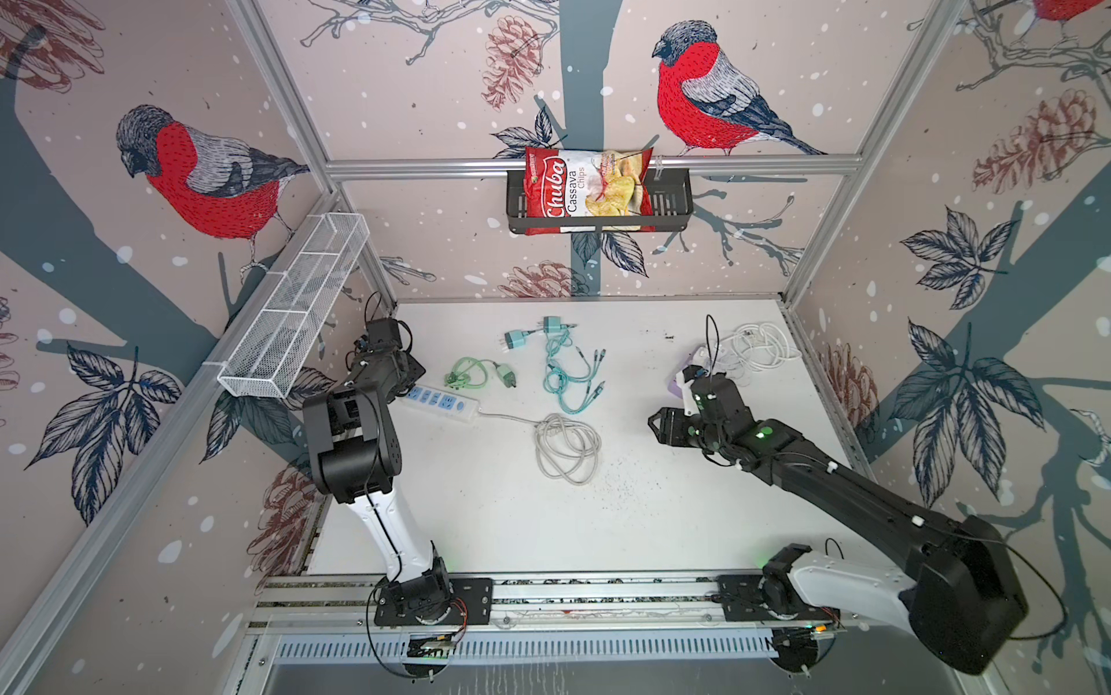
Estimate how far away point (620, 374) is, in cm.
106.7
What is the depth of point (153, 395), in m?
0.580
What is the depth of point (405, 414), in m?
1.006
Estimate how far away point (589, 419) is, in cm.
99.6
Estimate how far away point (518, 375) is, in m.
1.063
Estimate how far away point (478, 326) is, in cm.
117.7
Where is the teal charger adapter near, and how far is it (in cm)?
(514, 340), 111.8 cm
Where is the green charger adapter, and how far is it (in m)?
(507, 377), 1.025 m
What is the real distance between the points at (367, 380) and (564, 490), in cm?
48.4
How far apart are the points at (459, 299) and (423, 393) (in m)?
0.376
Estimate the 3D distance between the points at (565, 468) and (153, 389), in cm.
68.5
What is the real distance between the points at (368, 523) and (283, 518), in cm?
40.1
